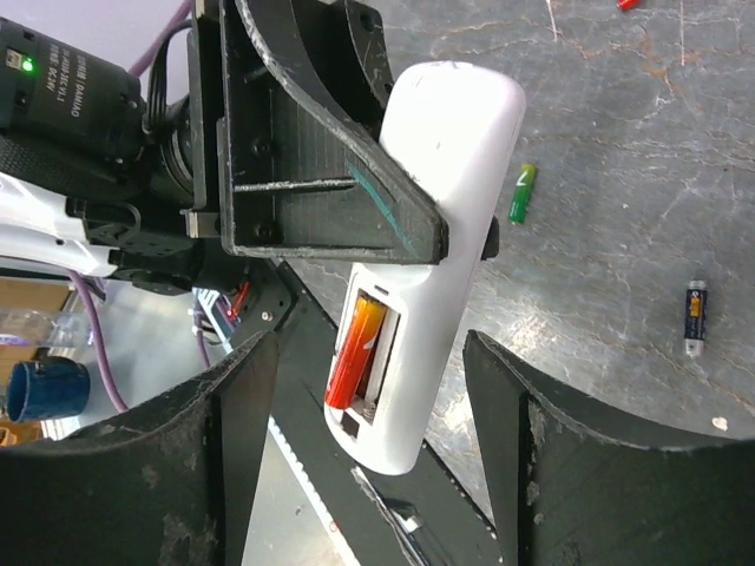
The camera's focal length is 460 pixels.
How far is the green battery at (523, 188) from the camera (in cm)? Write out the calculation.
Real size ≈ 4.2 cm
Edges: (515, 221), (529, 164)
Apparent size = sqrt((529 - 515)^2 + (221 - 164)^2) = 59 px
Distance = focal length * real size / apparent size = 460 * 4.2 / 59 = 32.7 cm
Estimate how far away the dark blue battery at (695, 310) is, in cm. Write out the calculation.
Real size ≈ 4.4 cm
Edges: (693, 357), (697, 280)
Apparent size = sqrt((697 - 693)^2 + (357 - 280)^2) = 77 px
Distance = focal length * real size / apparent size = 460 * 4.4 / 77 = 26.3 cm
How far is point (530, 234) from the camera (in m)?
0.33
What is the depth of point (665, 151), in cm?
28.3
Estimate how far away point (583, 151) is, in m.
0.31
